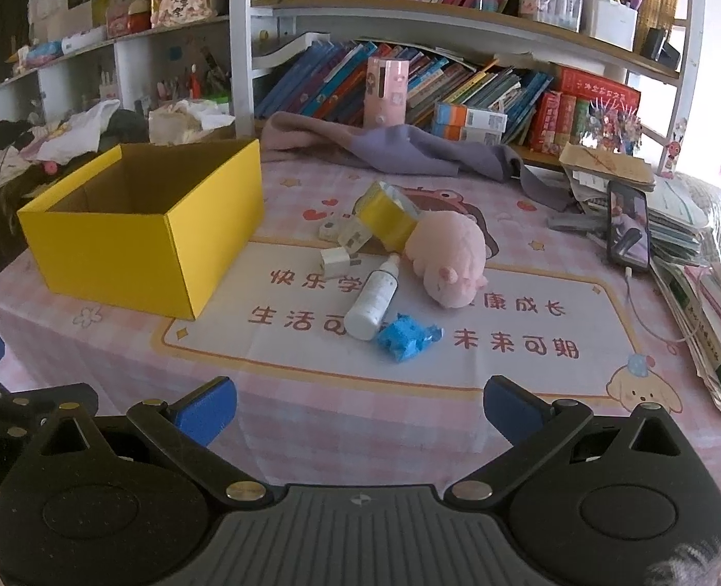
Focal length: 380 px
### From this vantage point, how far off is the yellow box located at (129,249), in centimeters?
In this image, the depth of the yellow box located at (129,249) is roughly 30.2 cm.

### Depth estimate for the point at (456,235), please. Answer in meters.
The point at (456,235) lies at roughly 0.361 m from the camera.

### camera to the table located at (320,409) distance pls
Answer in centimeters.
Measured from the camera, the table located at (320,409) is 28.7 cm away.

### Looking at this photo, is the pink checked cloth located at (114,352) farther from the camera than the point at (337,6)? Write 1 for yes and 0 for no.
0

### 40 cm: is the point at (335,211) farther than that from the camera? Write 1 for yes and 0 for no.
1

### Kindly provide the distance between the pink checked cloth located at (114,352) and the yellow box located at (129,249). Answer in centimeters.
A straight line from the pink checked cloth located at (114,352) to the yellow box located at (129,249) would be 10.0 cm long.

